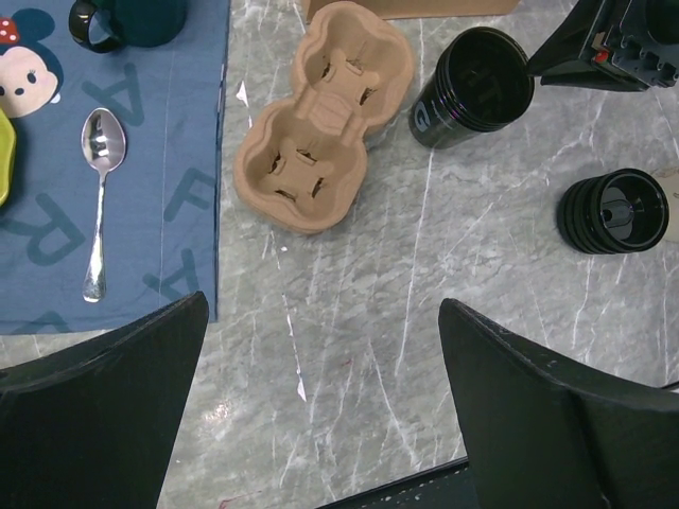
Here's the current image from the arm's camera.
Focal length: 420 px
- farther of the point at (614, 41) and the point at (514, 129): The point at (514, 129).
- camera range to the point at (514, 190): 48.7 centimetres.
- the point at (514, 129)–the point at (614, 41) distance: 22.5 centimetres.
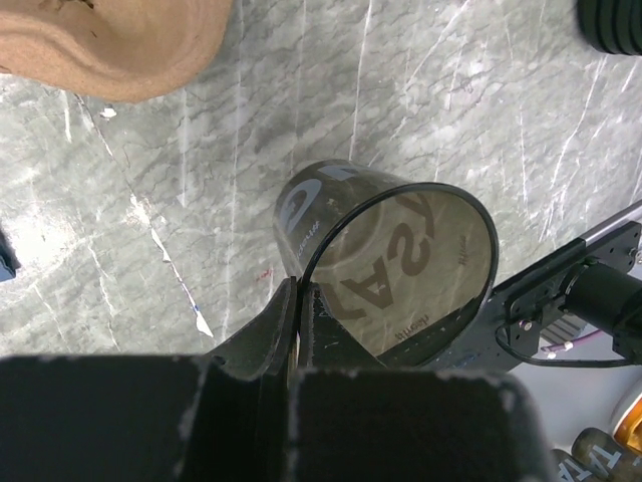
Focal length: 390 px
- farther of the point at (245, 92) and the point at (119, 39): The point at (245, 92).
- camera range to the point at (187, 260): 23.9 centimetres.
- the point at (119, 39)–the point at (230, 271) distance: 14.3 centimetres.
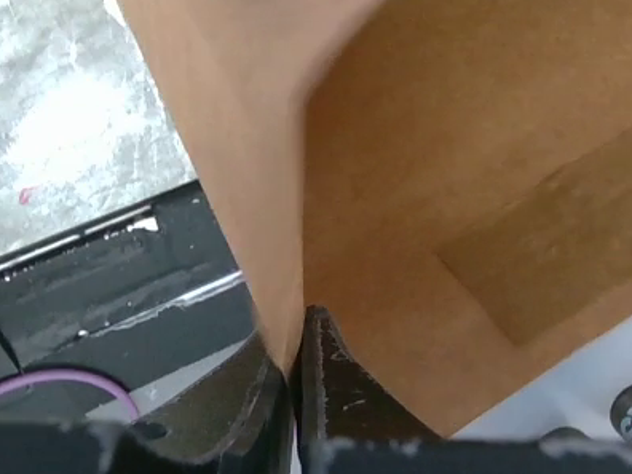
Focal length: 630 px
- farther of the point at (39, 410) and the point at (77, 144): The point at (39, 410).
- camera range to the point at (190, 395): 8.9 centimetres.
- the point at (59, 446)–the point at (190, 395) distance: 5.7 centimetres.
